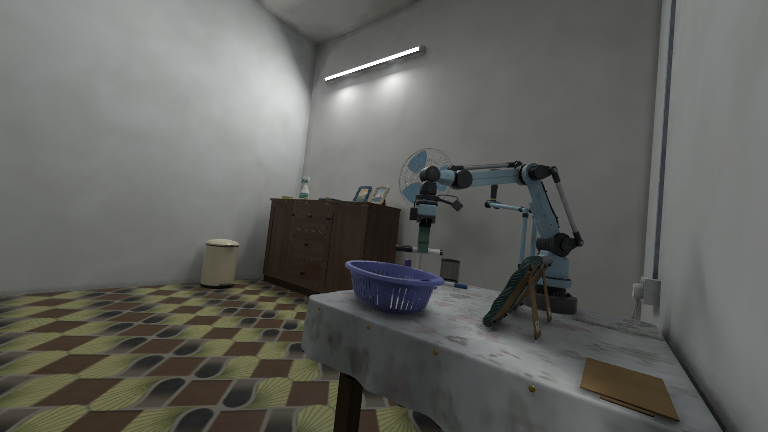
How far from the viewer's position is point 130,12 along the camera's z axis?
6.827 ft

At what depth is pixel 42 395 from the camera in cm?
90.8

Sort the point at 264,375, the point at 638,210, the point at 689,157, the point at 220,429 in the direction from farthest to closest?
the point at 638,210, the point at 264,375, the point at 220,429, the point at 689,157

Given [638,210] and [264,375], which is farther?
[638,210]

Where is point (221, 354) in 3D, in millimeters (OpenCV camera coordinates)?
(-707, 602, 1295)

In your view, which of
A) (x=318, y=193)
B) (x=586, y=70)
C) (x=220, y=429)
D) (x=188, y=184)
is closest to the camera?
(x=220, y=429)

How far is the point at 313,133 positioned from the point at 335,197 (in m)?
0.837

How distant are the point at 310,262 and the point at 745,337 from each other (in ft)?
7.646

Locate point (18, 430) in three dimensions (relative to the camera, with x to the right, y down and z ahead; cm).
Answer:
(-94.1, 55.2, 76.7)

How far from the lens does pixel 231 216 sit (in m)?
2.713

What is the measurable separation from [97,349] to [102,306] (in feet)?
2.186

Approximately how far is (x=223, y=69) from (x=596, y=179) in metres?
2.943

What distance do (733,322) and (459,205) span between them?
529mm

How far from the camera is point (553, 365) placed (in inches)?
19.95

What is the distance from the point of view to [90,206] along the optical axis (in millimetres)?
1979

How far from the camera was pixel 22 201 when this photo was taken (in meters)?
1.751

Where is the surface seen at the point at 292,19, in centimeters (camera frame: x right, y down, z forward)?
(-91.3, -196.1, 297.1)

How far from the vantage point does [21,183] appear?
1744 millimetres

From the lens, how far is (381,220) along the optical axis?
7.398ft

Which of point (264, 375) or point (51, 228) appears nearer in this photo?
point (264, 375)

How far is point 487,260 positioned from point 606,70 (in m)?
1.295

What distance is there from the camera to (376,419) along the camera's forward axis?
969 mm

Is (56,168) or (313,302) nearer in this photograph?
(313,302)
